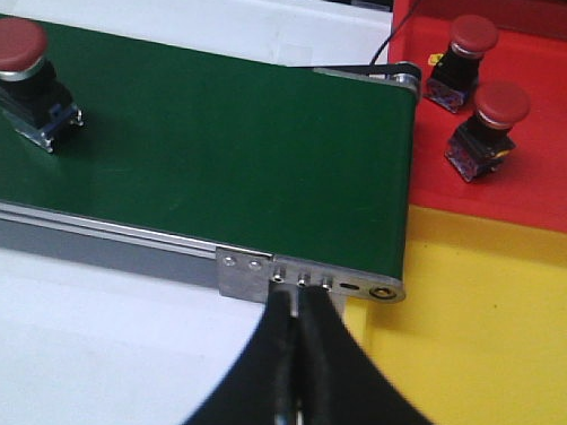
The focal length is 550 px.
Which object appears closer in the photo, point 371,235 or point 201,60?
point 371,235

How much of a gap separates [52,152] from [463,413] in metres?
0.302

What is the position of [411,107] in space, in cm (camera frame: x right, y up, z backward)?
(9.1, 7.4, -38.8)

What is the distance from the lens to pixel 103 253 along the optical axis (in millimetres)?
395

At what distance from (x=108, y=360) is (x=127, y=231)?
88mm

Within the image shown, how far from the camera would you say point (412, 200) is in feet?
1.288

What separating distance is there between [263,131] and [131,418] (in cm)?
19.4

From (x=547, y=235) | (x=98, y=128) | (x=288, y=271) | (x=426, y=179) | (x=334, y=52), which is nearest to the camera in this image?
(x=288, y=271)

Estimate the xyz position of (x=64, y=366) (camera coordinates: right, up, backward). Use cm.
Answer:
(-13.5, -9.5, -35.5)

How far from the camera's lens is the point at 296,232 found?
1.090 feet

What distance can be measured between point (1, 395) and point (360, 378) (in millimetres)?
331

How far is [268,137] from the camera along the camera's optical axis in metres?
0.367

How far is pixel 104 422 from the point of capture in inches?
13.40

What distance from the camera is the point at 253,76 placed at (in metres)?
0.392

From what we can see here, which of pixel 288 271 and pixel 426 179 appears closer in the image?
pixel 288 271

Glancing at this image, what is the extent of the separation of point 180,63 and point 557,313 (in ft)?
1.035

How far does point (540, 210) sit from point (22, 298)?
378 mm

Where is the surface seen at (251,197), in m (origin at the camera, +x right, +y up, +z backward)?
(-0.020, 0.009, -0.343)

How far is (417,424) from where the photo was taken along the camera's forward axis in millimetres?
69

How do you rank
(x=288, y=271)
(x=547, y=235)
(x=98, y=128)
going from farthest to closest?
(x=547, y=235) > (x=98, y=128) > (x=288, y=271)

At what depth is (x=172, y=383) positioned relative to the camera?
0.353 m

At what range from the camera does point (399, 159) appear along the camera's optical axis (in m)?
0.363

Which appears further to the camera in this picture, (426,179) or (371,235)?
(426,179)
